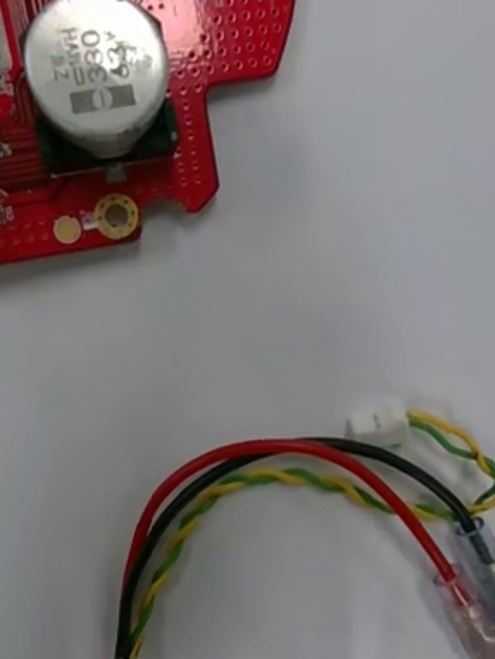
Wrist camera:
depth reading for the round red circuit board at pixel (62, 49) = 8 cm
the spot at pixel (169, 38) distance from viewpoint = 9 cm
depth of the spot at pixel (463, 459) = 11 cm
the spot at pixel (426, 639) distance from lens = 11 cm
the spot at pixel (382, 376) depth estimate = 10 cm
